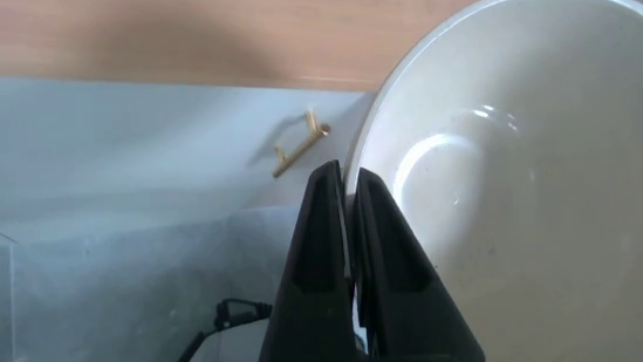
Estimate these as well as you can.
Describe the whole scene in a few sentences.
Two black gripper fingers are closed on the rim of a pale, shiny bowl on the right. To the left are a light wood-coloured surface along the top, a white panel with a gold-coloured handle, and a pale grey surface below. Part of a thin black object shows near the bottom.

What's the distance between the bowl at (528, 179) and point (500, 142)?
0.025 metres

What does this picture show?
It shows a black two-fingered gripper at the rim of a pale bowl, with a white panel and a gold-coloured handle behind it.

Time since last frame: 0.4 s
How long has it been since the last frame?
0.4 s

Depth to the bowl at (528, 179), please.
0.197 metres

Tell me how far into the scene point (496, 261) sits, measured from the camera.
0.195 metres

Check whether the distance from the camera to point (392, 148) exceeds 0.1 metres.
yes

